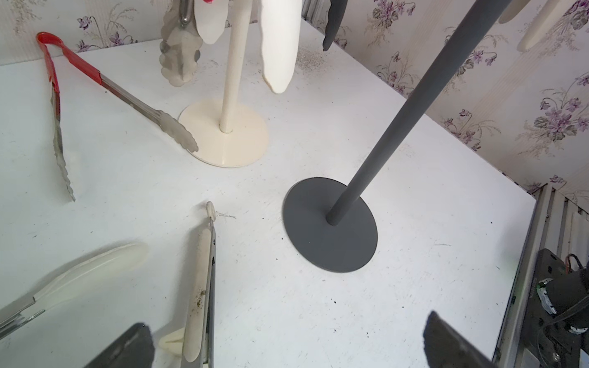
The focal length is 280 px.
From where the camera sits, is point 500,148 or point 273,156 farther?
point 500,148

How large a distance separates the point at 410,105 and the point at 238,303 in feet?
0.810

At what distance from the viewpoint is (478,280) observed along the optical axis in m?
0.415

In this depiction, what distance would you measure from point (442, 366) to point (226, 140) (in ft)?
1.238

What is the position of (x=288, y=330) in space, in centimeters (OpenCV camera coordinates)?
(-0.6, 14.4, 29.6)

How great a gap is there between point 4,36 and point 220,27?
0.369 metres

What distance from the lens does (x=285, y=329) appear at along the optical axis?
0.969ft

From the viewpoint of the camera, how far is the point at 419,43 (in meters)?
0.686

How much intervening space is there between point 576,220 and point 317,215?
0.587 m

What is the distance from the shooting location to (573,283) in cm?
38.4

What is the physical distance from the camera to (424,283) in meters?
0.383

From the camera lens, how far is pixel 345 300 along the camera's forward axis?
0.335 m

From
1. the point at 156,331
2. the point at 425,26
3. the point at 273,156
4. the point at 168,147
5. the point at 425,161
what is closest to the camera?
the point at 156,331

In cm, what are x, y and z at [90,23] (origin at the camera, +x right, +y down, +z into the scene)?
(-33.7, -24.8, 44.8)

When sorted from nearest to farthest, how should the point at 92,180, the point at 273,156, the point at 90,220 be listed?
1. the point at 90,220
2. the point at 92,180
3. the point at 273,156

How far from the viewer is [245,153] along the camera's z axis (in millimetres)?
413

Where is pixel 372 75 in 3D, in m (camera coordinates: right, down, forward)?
(0.192, -0.250, 0.684)

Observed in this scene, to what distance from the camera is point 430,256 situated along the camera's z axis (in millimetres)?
413

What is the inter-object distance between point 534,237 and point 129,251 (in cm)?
64.3

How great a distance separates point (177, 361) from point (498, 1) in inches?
13.97

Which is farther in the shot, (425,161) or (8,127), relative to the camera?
(425,161)

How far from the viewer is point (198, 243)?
0.981 feet

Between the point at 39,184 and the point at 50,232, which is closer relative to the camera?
the point at 50,232
